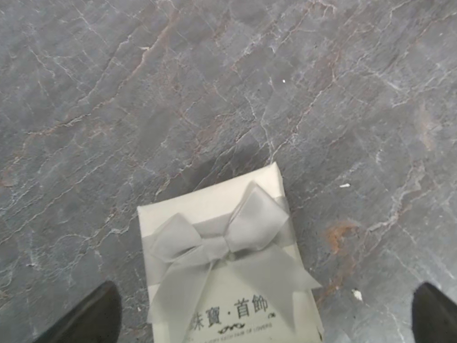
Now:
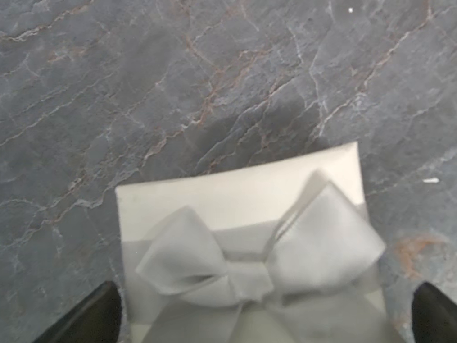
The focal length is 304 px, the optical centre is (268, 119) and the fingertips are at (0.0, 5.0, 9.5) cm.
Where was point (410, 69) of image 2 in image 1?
[324, 114]
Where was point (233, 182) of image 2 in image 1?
[205, 194]
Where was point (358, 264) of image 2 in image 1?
[274, 228]
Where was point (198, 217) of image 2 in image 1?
[185, 217]
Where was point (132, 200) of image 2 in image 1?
[146, 213]
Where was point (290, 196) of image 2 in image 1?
[238, 198]
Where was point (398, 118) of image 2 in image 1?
[319, 147]
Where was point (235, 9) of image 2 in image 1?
[210, 89]
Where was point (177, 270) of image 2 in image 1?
[173, 248]
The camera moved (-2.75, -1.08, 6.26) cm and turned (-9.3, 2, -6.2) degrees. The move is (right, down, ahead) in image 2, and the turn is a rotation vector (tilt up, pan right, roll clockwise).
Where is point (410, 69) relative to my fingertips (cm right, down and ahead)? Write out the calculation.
Same point in image 1: (324, 114)
Lens distortion: small
Without the rotation = (324, 114) rotated by (9.3, -2, 6.2) degrees = (317, 70)
Shift in x = 317 - 410 = -93 px
Pixels from centre = 317 - 268 = 49 px
Depth = (focal length * move right - pixels from centre * move ahead) / shift = (304 * (-2.75) - 49 * 6.26) / (-93) = (-836 - 306.74) / (-93) = -1142.74 / (-93) = 12.3 cm
Right of the camera = (x - centre x) * depth / focal length = (410 - 268) * 12.3 / 304 = 5.7 cm
Down from the camera = (y - centre y) * depth / focal length = (69 - 119) * 12.3 / 304 = -2.0 cm
Offset = (right, down, depth) - fingertips = (5.7, -2.0, 12.3) - (0.0, 5.0, 9.5) = (5.7, -7.0, 2.8) cm
Between the fingers? no
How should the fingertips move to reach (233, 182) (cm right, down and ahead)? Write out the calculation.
Same point in image 1: (205, 194)
Lens distortion: small
Without the rotation = (205, 194) rotated by (9.3, -2, 6.2) degrees = (191, 136)
Shift in y = 136 - 182 = -46 px
Pixels from centre = 136 - 119 = 17 px
Depth = (focal length * move down - pixels from centre * move ahead) / shift = (304 * (-1.08) - 17 * 6.26) / (-46) = (-328.32 - 106.42) / (-46) = -434.74 / (-46) = 9.5 cm
Right of the camera ~ -1.1 cm
Down from the camera ~ 1.8 cm
Offset = (right, down, depth) - fingertips = (-1.1, 1.8, 9.5) - (0.0, 5.0, 9.5) = (-1.1, -3.2, 0.0) cm
Between the fingers? no
